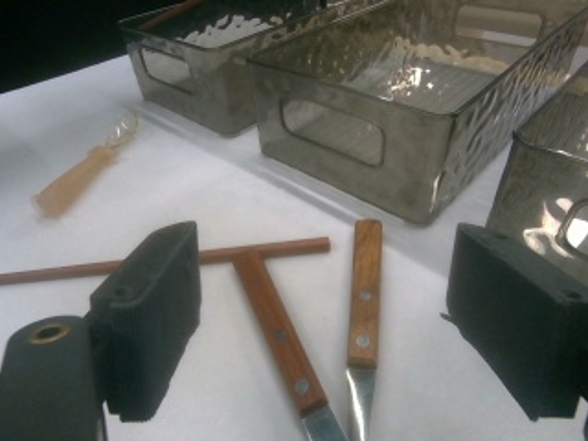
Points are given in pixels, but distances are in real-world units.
Give me the direct distance from point (x=261, y=230) to point (x=76, y=169). Reply in plain English. About 16.8 cm apart.
Give me the direct distance from point (x=177, y=182) to point (x=127, y=127). Reply in plain English. About 11.5 cm apart.
Give me the direct distance from point (x=355, y=56) to point (x=164, y=50). Reply in plain English. About 17.1 cm apart.
How much distance separates the camera from point (x=164, y=50)? Reply in plain English. Depth: 34.0 cm.
What's the range from the camera to point (x=177, y=182)? Reply in plain English. I'd estimate 30.3 cm.
What is the depth value of point (x=355, y=56)? Reply in plain English. Estimated at 37.1 cm.
Need depth of point (x=127, y=127) from the camera. Reply in plain English. I'd say 37.5 cm.
